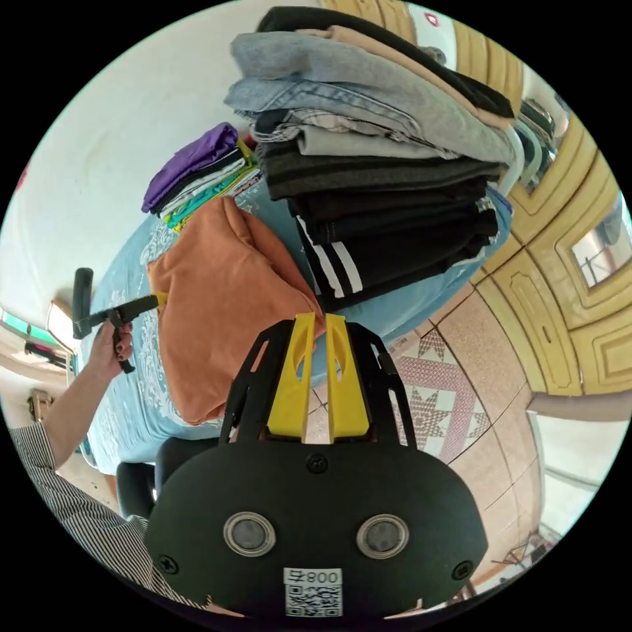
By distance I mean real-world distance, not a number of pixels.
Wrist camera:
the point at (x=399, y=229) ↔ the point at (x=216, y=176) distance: 47.9cm.
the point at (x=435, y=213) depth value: 18.9cm.
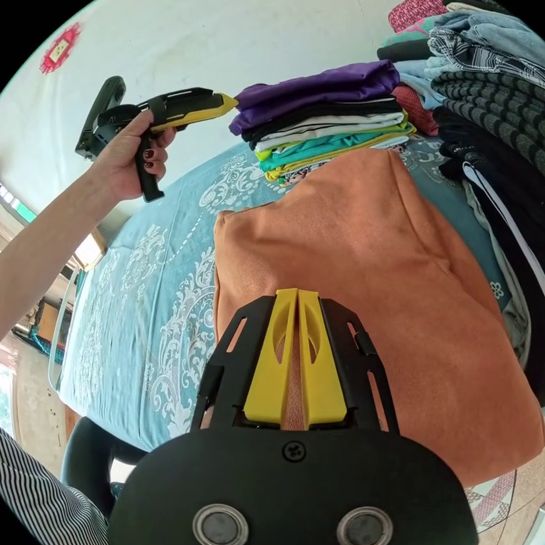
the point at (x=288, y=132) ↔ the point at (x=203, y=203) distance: 35.2cm.
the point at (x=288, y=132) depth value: 32.0cm.
